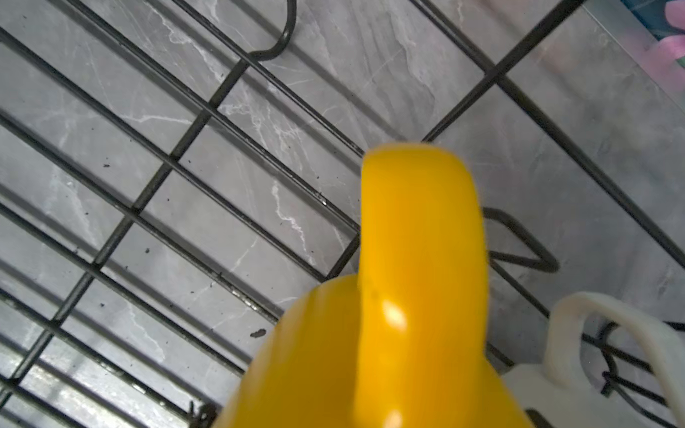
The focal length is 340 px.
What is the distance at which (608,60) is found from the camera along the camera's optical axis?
0.588 feet

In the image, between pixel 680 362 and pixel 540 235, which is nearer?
pixel 680 362

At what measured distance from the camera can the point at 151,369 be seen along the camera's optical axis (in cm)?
15.6

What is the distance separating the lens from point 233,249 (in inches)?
6.32

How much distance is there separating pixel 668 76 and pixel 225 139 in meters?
0.26

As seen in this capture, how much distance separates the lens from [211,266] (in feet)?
0.52

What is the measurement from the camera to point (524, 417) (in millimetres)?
70

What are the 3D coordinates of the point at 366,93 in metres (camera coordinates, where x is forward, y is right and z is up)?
(0.167, 0.013, 0.055)

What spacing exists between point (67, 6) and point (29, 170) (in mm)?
66

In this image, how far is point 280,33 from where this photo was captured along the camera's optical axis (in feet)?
0.54

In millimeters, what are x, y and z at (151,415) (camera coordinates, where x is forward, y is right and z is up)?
(156, -87, -87)

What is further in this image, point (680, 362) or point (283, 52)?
point (283, 52)

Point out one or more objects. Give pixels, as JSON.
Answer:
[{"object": "yellow mug", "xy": [417, 285]}]

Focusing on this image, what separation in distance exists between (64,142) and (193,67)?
0.202 feet

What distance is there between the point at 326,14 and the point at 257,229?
0.10m

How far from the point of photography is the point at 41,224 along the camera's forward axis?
154 millimetres

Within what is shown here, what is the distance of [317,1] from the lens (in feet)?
0.54
